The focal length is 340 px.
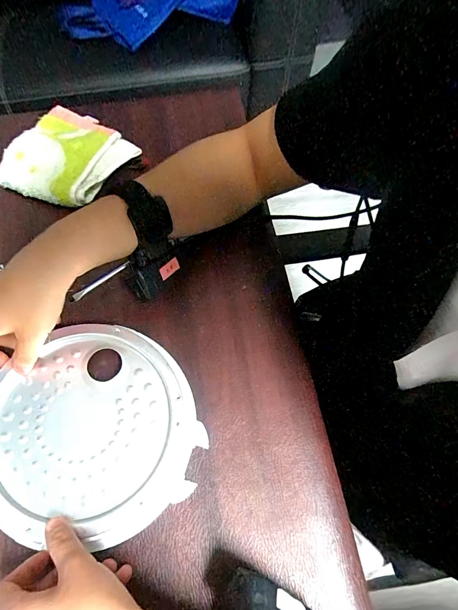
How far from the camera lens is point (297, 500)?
267 millimetres

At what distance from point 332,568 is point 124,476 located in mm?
179

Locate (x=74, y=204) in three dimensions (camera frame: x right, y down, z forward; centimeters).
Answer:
(-18.7, -11.7, 40.9)

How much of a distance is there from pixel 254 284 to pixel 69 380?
0.21 meters

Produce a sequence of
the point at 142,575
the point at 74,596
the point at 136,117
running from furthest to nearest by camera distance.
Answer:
the point at 136,117 → the point at 142,575 → the point at 74,596

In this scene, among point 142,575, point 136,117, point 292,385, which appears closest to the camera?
point 142,575

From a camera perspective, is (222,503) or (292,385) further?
(292,385)

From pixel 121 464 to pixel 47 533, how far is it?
2.79 inches

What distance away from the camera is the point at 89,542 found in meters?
0.23

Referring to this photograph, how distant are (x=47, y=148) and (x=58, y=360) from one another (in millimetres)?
280

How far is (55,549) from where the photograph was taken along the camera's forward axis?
0.20 metres

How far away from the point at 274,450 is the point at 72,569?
0.18 metres

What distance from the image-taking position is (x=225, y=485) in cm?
27.0

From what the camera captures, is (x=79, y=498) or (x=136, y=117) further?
(x=136, y=117)

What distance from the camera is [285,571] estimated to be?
0.24 m

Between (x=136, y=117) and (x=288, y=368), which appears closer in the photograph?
(x=288, y=368)

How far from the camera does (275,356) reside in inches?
13.24

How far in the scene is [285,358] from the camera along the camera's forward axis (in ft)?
1.10

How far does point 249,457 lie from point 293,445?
4.0cm

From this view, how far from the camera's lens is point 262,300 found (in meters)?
0.37

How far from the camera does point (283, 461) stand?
0.28m

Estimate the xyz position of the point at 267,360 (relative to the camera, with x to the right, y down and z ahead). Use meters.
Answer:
(0.037, 0.057, 0.333)

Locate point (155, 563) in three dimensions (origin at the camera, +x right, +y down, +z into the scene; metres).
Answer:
(-0.058, 0.207, 0.237)
